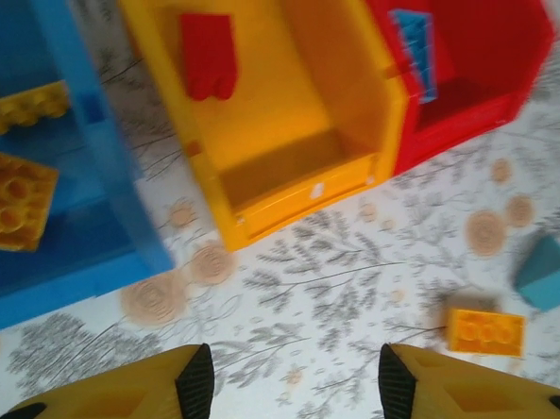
Scanning the image like a line of Arabic text, which would you come to first, the orange lego @ (18, 184) or the blue brick @ (549, 280)?
Answer: The blue brick.
Split the photo with one vertical cut so the orange lego @ (18, 184) and the blue brick @ (549, 280) land in different parts: is the orange lego @ (18, 184) in the left or right part?
Answer: Left.
